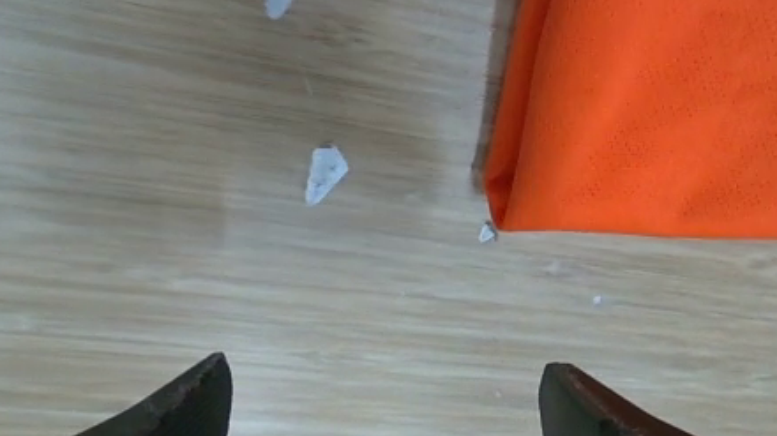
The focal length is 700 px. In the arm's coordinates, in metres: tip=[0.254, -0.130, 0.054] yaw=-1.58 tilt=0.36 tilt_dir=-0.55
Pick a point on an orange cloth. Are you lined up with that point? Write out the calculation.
Orange cloth: at (740, 57)
Spot straight below the gripper: (361, 269)
Offset right in the image ≈ 0.088 m
Offset up in the image ≈ 0.055 m
Image right, in the arm's axes = (cos(yaw), sin(yaw)) = (cos(-1.58), sin(-1.58)) = (-0.009, -1.000)
Image up, in the arm's axes = (-sin(yaw), cos(yaw)) = (1.000, -0.009)
Move = offset right * image right + offset up * image up = 0.088 * (-0.009, -1.000) + 0.055 * (1.000, -0.009) = (0.054, -0.088) m
New position = tip + move = (0.254, -0.130) + (0.054, -0.088) = (0.308, -0.218) m
Length of the move = sqrt(0.054^2 + (-0.088)^2) = 0.103 m
Lined up (within 0.02 m)? 0.103 >= 0.02, so no
